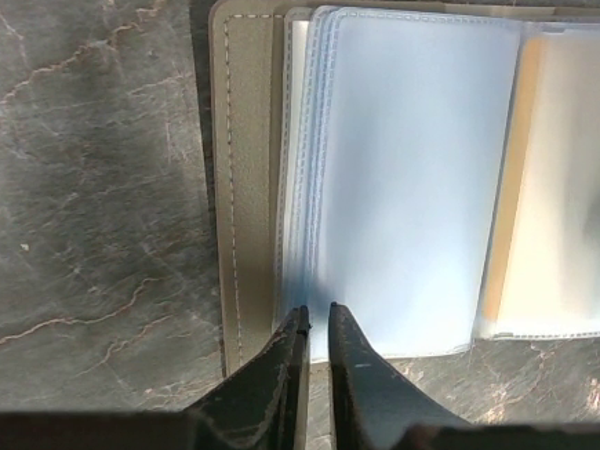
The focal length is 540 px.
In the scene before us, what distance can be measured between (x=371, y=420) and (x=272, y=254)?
7.1 cm

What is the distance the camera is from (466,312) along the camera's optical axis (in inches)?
6.39

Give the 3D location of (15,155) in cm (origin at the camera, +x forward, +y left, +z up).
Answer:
(11.4, 5.9, 1.4)

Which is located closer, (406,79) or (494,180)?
(406,79)

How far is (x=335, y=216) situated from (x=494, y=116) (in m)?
0.051

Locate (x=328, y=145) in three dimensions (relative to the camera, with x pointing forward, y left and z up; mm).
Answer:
(129, -7, 19)

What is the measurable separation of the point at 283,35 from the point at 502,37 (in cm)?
5.6

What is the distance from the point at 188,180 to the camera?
0.130 meters

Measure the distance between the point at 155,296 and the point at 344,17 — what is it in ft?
0.260

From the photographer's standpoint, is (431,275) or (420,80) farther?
(431,275)

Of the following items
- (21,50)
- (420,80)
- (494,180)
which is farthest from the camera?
(494,180)

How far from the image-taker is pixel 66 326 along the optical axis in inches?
5.10

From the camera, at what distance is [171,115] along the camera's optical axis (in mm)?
124

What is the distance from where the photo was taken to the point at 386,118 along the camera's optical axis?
0.428 feet

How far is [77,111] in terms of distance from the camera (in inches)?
4.58

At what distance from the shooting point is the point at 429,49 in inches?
5.01

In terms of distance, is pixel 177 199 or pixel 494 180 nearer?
pixel 177 199

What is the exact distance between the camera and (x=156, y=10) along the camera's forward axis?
0.116 metres

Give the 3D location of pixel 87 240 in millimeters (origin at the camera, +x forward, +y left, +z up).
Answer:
(125, 48, -4)

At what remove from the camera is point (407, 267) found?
0.490ft

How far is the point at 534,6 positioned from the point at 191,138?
0.344ft

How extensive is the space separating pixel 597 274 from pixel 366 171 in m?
0.093

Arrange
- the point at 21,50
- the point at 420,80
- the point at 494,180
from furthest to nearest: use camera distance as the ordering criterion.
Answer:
the point at 494,180, the point at 420,80, the point at 21,50
